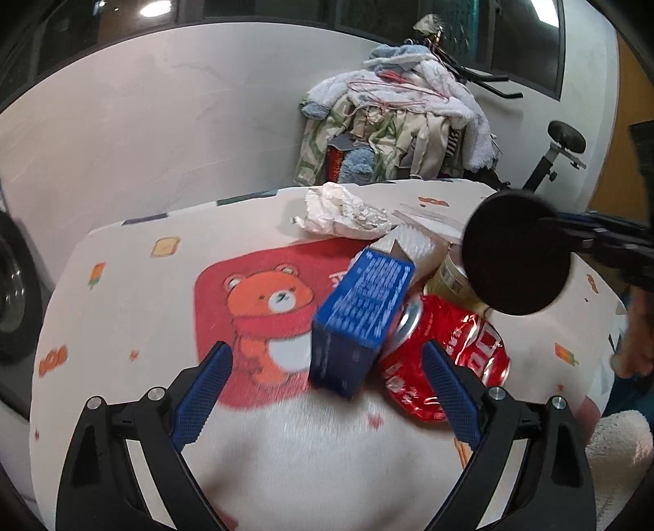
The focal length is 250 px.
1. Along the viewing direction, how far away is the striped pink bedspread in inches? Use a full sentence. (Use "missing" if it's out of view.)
missing
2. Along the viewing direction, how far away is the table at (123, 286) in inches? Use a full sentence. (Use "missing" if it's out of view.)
In this image, the depth of the table at (123, 286) is roughly 9.2 in.
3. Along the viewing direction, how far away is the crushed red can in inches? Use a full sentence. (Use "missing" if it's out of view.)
From the lens, the crushed red can is about 6.7 in away.
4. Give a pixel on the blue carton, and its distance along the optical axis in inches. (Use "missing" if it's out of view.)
(360, 319), 5.3 in
